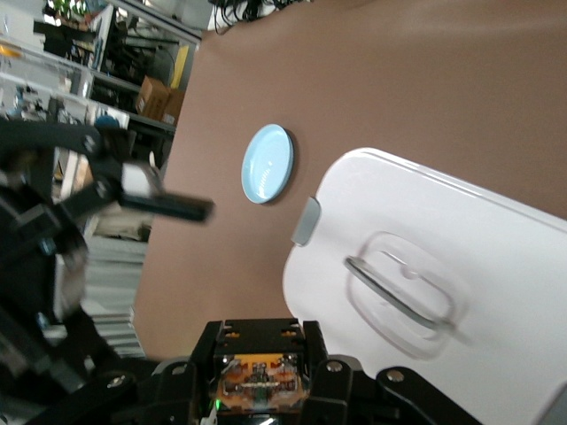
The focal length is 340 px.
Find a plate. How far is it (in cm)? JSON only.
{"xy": [268, 157], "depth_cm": 78.8}
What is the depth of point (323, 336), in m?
0.399
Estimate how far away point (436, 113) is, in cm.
49.8
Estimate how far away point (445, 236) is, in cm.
31.0
